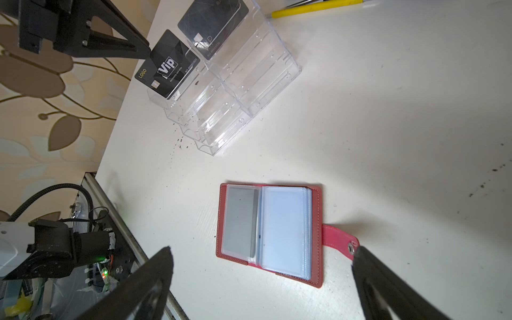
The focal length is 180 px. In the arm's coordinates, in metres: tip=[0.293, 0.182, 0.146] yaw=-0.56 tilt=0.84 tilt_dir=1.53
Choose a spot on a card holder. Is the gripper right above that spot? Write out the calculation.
Card holder: at (280, 230)
Where the gripper would land: (315, 230)
Gap right in the image: about -0.043 m
Gap up in the image: about -0.003 m
Image right, in the arm's axes = (cos(yaw), sin(yaw)) = (cos(-0.56), sin(-0.56)) = (0.847, -0.531)
Image up, in the arm's axes = (-sin(yaw), cos(yaw)) = (0.531, 0.847)
Move = gap right * image right + gap up * image up = -0.043 * (0.847, -0.531) + (-0.003) * (0.531, 0.847) = (-0.038, 0.020) m
Target = tip + move = (0.293, 0.182) + (-0.038, 0.020) = (0.255, 0.202) m
Distance to move = sqrt((-0.038)^2 + 0.020^2) = 0.043 m
Lined up (within 0.02 m)? 0.043 >= 0.02, so no
